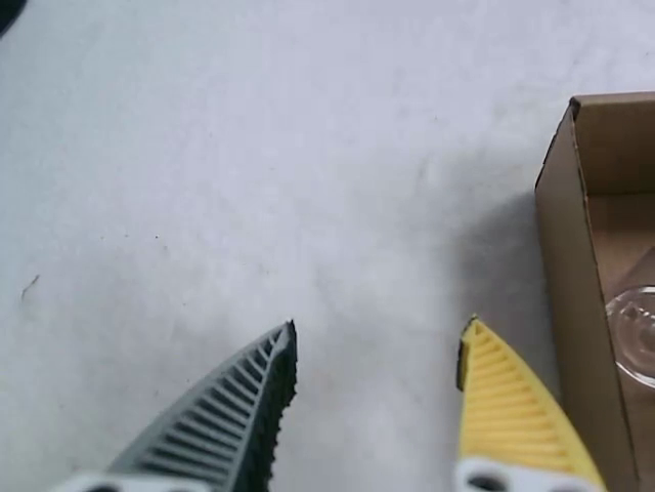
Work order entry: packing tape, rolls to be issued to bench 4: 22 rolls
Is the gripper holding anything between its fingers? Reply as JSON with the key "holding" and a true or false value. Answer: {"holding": false}
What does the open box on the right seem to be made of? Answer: It seems to be made of brown cardboard.
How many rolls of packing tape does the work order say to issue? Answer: 22 rolls
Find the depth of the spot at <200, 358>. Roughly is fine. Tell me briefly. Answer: Approximately 19 cm.
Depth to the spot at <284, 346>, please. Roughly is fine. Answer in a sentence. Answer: It's about 11 cm away.
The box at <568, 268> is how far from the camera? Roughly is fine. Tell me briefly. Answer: About 15 cm.
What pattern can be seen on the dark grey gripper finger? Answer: It has a row of parallel ridges running across it.
